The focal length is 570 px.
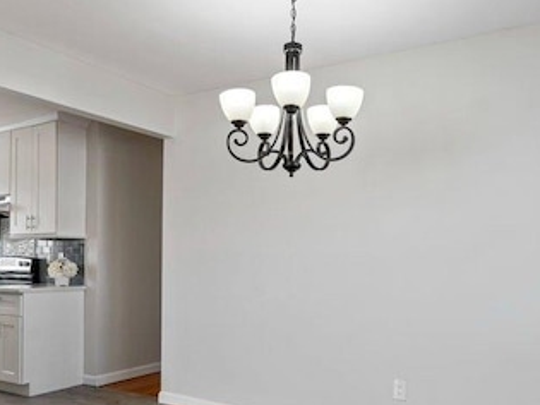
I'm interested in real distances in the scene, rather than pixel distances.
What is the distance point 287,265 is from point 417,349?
1.08 m

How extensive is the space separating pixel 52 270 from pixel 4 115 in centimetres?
149

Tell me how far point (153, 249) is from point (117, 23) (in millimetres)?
2908

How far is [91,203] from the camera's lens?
5.32 metres

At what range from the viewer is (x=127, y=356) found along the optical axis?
5381 mm

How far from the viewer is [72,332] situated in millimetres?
5086

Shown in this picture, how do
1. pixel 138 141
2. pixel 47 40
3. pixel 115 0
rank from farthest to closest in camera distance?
pixel 138 141, pixel 47 40, pixel 115 0

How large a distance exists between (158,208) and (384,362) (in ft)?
10.4

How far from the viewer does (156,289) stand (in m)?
5.77

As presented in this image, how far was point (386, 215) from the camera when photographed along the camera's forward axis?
356cm

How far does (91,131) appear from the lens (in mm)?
5411

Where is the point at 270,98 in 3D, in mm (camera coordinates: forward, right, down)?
(4159, 3, -733)

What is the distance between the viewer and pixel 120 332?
5.33m

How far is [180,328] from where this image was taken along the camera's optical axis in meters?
4.46

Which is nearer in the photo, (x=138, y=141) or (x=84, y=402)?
(x=84, y=402)

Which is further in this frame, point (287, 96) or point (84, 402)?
point (84, 402)

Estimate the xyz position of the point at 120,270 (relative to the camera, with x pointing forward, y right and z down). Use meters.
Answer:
(5.40, -1.42, 0.66)

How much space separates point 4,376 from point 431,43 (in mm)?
4208

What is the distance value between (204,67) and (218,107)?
0.44 metres

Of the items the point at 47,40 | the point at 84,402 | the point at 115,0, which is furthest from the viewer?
the point at 84,402

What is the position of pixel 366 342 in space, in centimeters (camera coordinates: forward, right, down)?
(356, 62, 90)

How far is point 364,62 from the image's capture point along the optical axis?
375cm
